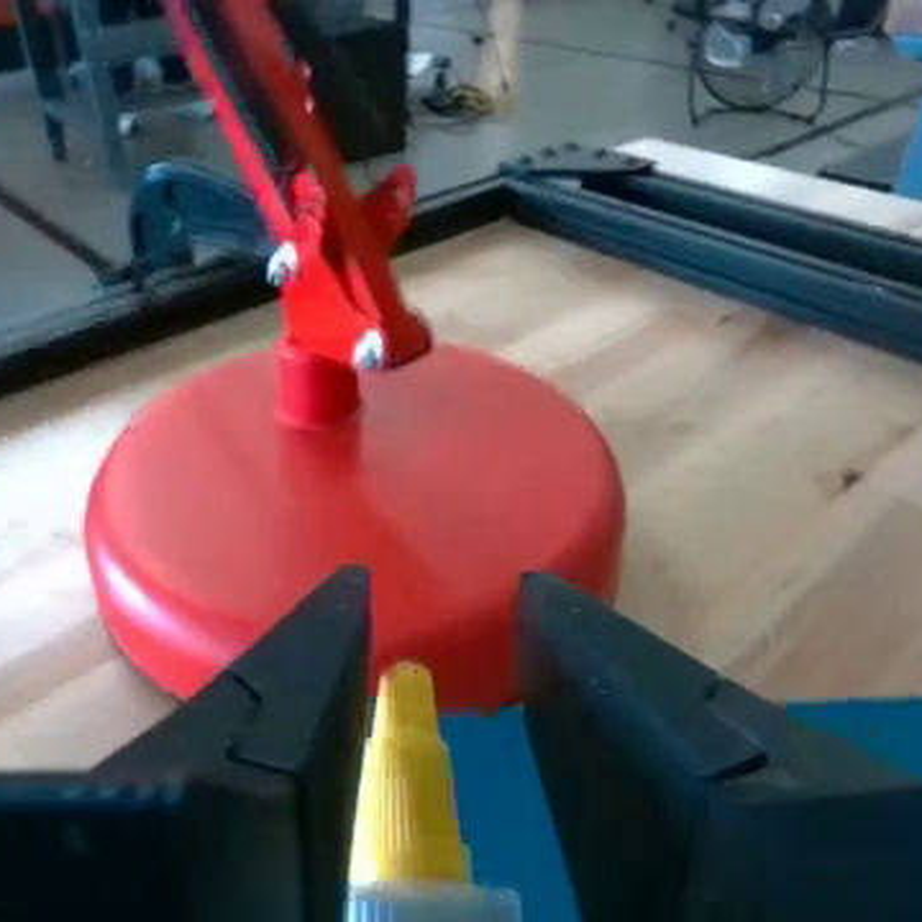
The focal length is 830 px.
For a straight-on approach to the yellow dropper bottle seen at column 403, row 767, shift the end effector 8 mm left and 10 mm down.
